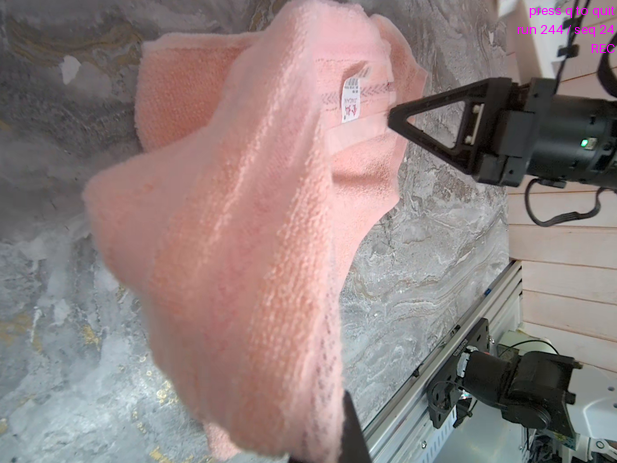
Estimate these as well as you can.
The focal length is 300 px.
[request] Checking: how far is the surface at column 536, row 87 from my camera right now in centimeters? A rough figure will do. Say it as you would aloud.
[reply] Eighteen centimetres.
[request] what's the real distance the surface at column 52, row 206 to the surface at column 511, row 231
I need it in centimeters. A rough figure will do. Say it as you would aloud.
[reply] Seventy-six centimetres.
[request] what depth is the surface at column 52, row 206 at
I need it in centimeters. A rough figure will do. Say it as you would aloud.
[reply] Fifteen centimetres.
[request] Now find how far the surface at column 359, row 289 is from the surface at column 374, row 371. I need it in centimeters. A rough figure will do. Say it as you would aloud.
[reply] Ten centimetres.
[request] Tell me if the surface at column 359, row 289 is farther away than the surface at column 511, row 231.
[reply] Nope.
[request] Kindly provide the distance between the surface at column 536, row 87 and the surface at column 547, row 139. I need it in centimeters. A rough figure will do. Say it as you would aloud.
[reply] Four centimetres.
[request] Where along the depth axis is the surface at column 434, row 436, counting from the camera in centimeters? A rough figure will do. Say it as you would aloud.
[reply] Forty-one centimetres.
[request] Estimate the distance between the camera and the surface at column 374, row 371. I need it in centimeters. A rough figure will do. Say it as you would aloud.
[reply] Thirty-two centimetres.
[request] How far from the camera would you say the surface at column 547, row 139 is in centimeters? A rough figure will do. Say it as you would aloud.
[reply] Twenty centimetres.
